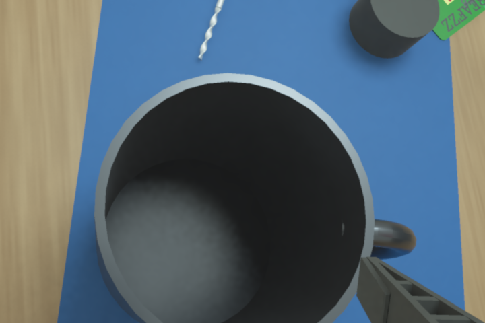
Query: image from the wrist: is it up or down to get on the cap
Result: up
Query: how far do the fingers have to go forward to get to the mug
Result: 131 mm
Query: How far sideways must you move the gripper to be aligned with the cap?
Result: right by 115 mm
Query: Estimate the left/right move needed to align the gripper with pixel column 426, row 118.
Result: right by 142 mm
